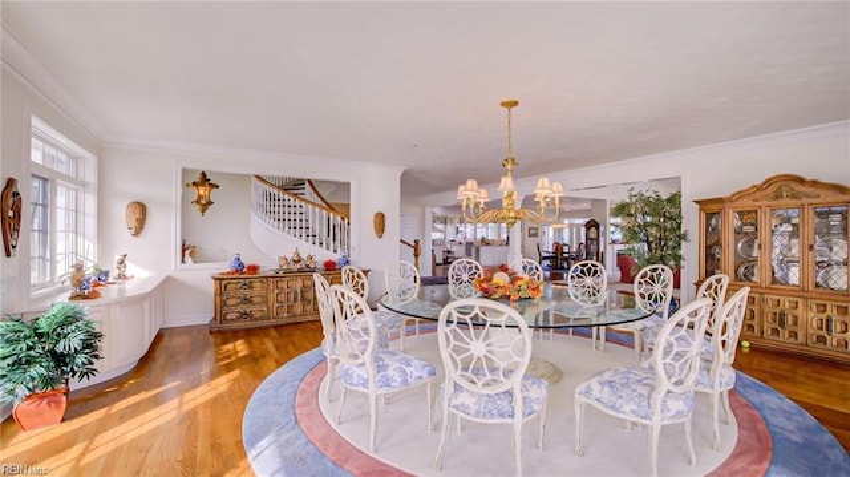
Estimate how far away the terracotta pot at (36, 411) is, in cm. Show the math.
Endpoints: (12, 416), (67, 402)
Actual size: about 36.1 cm
Size in pixels = sqrt((67 - 12)^2 + (416 - 402)^2) = 57 px
Focal length: about 360 px
Distance = focal length * actual size / size in pixels = 360 * 36.1 / 57 = 228.0 cm
